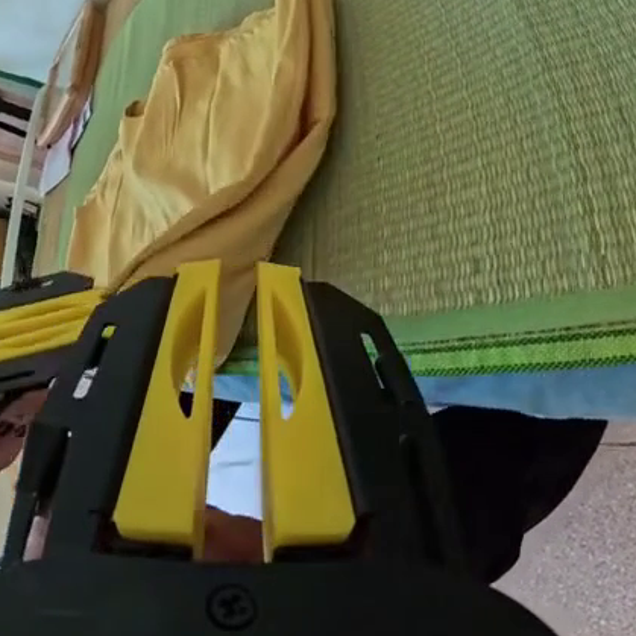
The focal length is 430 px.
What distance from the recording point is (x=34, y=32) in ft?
2.97

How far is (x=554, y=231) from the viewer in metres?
0.17

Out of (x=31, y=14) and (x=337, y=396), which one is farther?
(x=31, y=14)

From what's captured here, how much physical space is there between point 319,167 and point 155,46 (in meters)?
0.51

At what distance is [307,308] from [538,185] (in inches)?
5.52

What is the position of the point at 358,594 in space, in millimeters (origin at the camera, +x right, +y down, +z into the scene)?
(7, 36, 51)

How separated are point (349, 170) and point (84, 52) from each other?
0.95m

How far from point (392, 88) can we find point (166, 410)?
9.61 inches

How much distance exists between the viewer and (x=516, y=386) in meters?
0.19

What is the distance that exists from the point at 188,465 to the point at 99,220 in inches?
25.83

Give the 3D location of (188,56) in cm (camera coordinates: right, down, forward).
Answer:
(-13.1, -28.1, 39.3)

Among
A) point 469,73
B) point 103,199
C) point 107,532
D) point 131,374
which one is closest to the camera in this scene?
point 107,532

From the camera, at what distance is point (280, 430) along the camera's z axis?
77mm

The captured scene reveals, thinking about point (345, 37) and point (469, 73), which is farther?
point (345, 37)

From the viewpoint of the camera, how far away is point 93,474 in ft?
0.20

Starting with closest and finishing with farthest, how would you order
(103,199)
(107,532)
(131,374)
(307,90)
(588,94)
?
(107,532), (131,374), (588,94), (307,90), (103,199)

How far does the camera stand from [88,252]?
61.8cm

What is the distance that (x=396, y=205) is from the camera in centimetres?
23.5

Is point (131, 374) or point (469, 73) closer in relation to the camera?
point (131, 374)

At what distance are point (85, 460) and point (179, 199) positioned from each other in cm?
37.3

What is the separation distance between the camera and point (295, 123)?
0.852 feet

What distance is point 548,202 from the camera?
0.17 metres

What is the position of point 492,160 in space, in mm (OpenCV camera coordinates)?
(89, -75, 197)
